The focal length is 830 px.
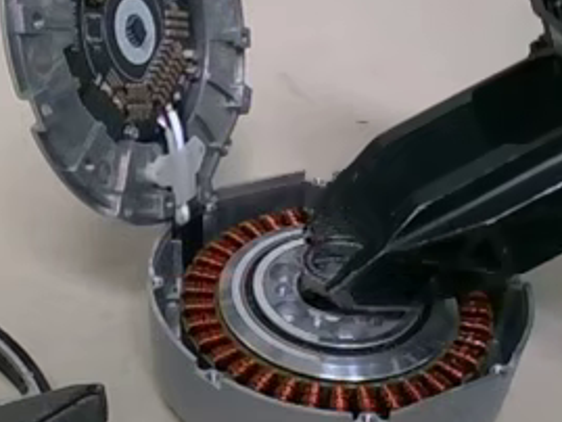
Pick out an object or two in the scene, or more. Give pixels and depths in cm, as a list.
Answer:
- motor housing [335, 356]: 17.8 cm

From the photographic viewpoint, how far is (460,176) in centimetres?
17.7

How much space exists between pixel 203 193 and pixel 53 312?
50mm

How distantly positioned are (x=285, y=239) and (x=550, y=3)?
8.2cm

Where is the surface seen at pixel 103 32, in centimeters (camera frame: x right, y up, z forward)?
(-3.9, 3.9, 18.6)

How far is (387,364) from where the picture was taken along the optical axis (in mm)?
176

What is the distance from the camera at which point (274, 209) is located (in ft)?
0.738

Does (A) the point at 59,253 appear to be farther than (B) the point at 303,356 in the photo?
Yes

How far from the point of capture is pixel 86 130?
0.177 m

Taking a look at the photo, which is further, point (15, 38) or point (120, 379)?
point (120, 379)

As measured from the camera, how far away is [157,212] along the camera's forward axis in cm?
19.8

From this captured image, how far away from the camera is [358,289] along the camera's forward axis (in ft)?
0.589

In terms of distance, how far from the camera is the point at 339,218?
0.192 m

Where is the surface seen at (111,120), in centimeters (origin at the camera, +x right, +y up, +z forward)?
(-3.7, 2.0, 18.8)

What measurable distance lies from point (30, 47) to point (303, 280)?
78mm

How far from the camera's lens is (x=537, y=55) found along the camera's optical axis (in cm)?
20.2

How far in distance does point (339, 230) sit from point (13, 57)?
0.078 m
